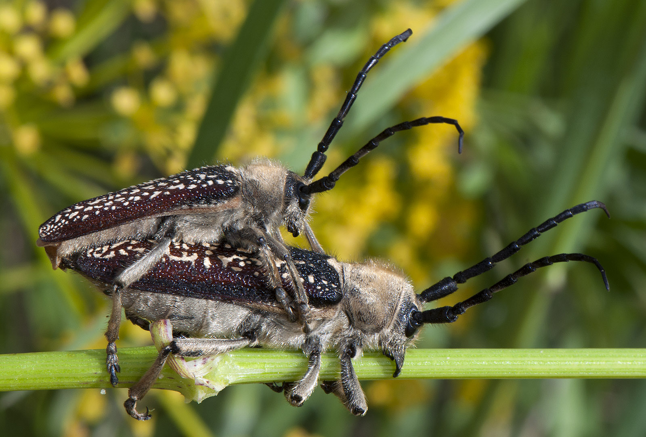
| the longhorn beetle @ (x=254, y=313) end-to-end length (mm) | 42 |
